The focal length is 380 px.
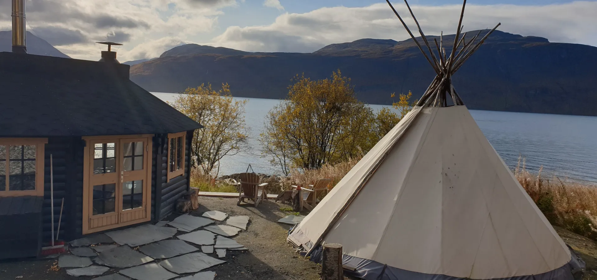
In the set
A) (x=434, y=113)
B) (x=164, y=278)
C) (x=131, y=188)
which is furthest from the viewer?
(x=131, y=188)

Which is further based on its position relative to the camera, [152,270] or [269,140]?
[269,140]

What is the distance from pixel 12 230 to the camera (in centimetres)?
584

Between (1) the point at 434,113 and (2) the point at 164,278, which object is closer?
(2) the point at 164,278

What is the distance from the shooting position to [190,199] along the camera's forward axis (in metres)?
9.20

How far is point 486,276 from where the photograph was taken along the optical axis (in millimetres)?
5203

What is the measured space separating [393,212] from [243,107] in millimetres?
25521

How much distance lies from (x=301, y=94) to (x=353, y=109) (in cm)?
321

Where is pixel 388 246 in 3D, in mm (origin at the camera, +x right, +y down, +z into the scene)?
(1311, 1552, 5535)

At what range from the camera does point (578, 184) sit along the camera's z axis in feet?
34.0

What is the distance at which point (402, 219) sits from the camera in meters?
5.67

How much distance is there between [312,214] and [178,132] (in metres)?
3.34

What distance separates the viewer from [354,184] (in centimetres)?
669

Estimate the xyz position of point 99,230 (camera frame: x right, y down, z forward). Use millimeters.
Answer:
(-3744, 1698, 7141)

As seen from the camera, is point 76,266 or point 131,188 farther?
point 131,188

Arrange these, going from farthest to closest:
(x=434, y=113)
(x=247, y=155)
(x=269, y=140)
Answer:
(x=247, y=155) → (x=269, y=140) → (x=434, y=113)

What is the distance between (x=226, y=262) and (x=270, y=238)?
4.82 ft

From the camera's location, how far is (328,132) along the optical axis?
23.0 metres

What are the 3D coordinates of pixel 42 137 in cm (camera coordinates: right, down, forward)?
(-427, -5, 632)

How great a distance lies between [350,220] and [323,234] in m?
0.52

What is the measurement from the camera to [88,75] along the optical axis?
824 centimetres

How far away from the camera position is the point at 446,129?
622cm

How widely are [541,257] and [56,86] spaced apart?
9.08 metres
